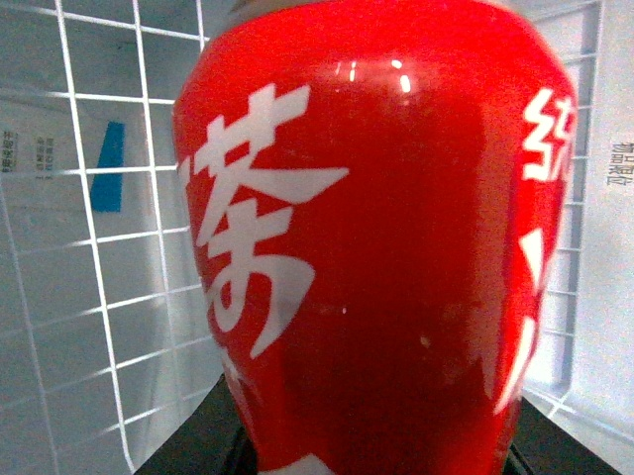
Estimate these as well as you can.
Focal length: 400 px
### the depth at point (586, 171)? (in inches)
about 13.7 in

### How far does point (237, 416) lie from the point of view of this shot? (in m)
about 0.072 m

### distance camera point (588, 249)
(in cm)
about 35.6 cm

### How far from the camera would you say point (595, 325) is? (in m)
about 0.363 m

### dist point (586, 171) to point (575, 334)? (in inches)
about 6.1 in

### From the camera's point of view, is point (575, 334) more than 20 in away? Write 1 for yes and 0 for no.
0

